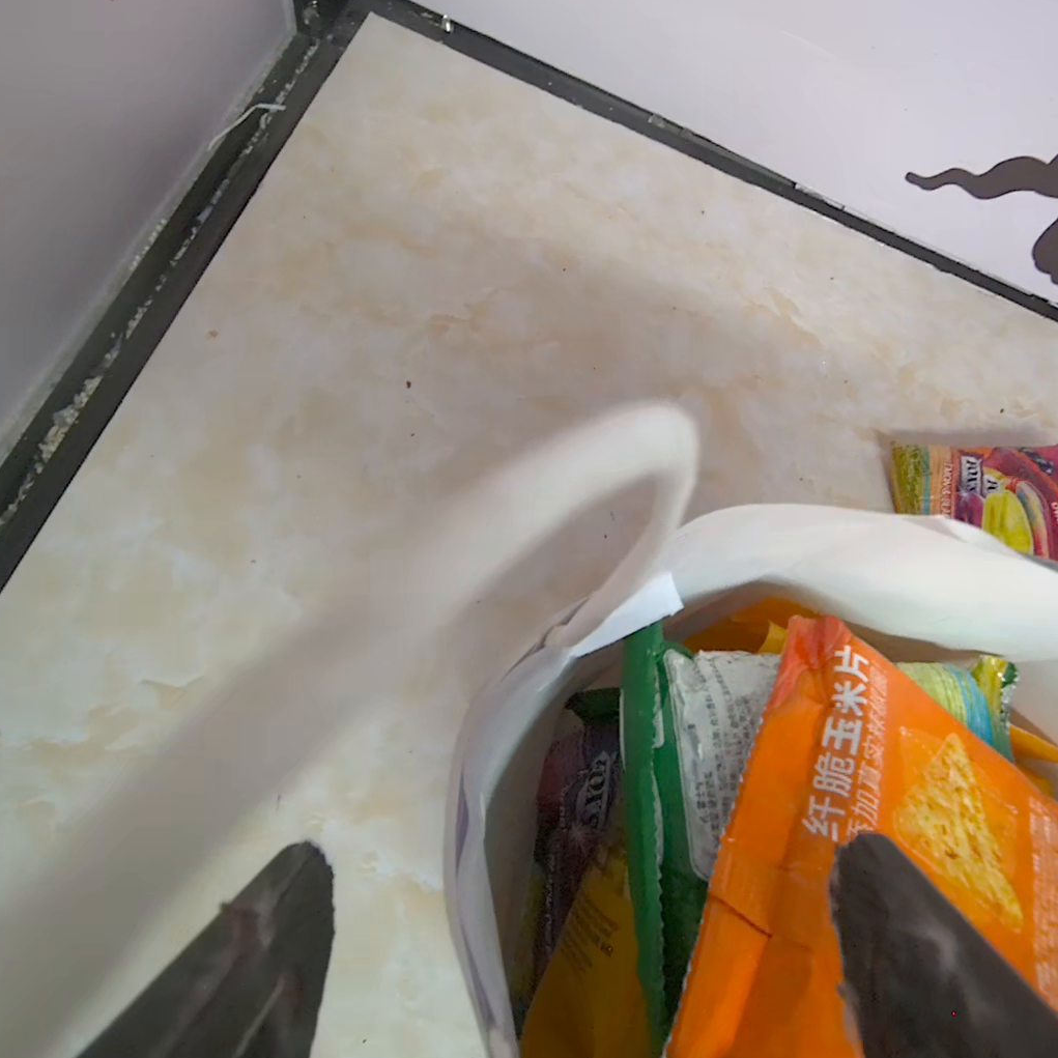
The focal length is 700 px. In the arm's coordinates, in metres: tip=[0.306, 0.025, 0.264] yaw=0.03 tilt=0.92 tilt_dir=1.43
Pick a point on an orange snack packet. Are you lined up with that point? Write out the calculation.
Orange snack packet: pixel (862, 762)
Where the gripper would land if it went straight down: (456, 851)
Gap right in the picture ≈ 0.085 m
Gap up in the picture ≈ 0.020 m
Picture right, in the arm's axes = (cos(yaw), sin(yaw)) = (cos(0.03), sin(0.03)) = (1.000, 0.030)
Picture up, in the arm's axes = (-sin(yaw), cos(yaw)) = (-0.030, 1.000)
Move = gap right · picture right + gap up · picture up = 0.085 · (1.000, 0.030) + 0.020 · (-0.030, 1.000) = (0.084, 0.023) m
Goal = tip + move = (0.306, 0.025) + (0.084, 0.023) = (0.390, 0.048) m
Distance to move = √(0.084² + 0.023²) = 0.087 m
Lined up (within 0.02 m)? 0.087 ≥ 0.02, so no
